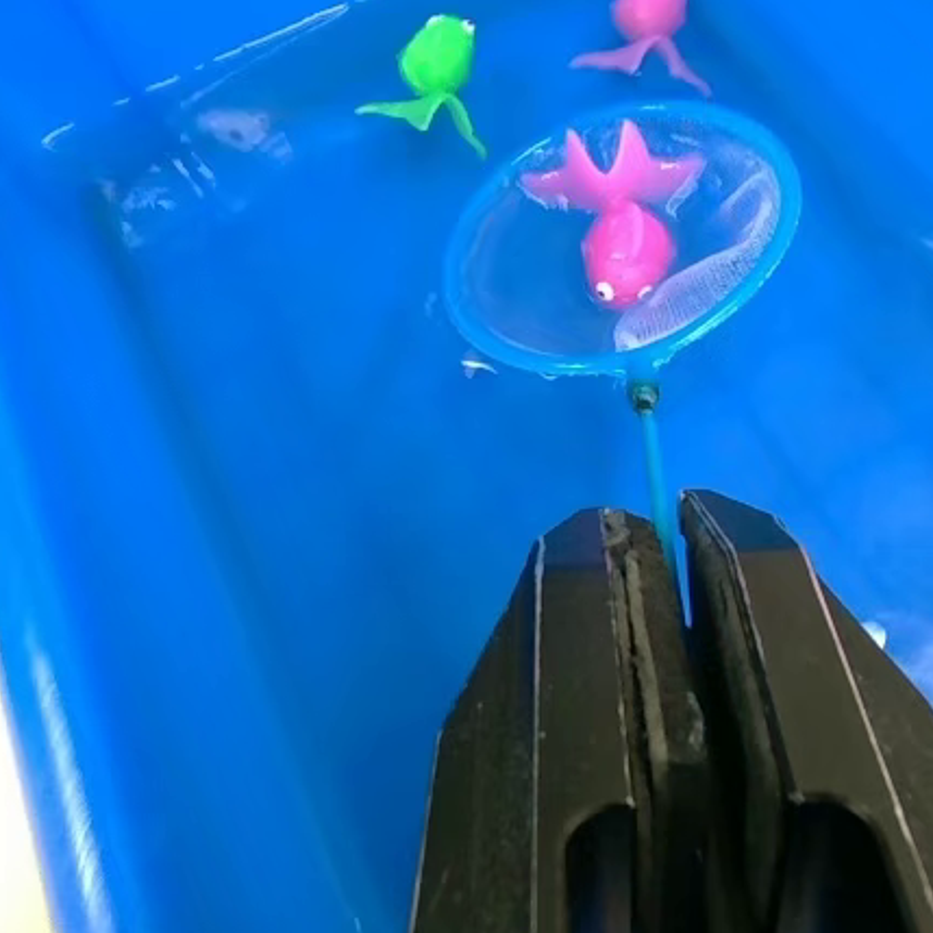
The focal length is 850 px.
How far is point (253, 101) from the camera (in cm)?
23.4
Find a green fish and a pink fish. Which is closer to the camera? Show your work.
Green fish: at (427, 53), depth ≈ 21.2 cm
Pink fish: at (623, 253), depth ≈ 16.5 cm
Depths: 16.5 < 21.2
Answer: pink fish
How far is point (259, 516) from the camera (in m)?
0.178
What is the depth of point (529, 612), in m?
0.071
